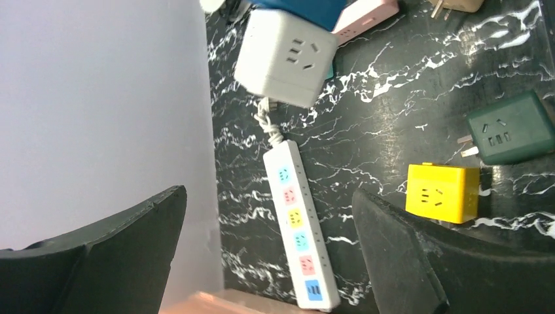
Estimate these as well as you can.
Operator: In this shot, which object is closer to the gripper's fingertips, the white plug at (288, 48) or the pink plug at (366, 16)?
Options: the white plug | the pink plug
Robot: the white plug
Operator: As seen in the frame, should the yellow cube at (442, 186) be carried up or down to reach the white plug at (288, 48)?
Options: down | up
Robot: up
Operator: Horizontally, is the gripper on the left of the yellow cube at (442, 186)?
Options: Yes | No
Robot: Yes
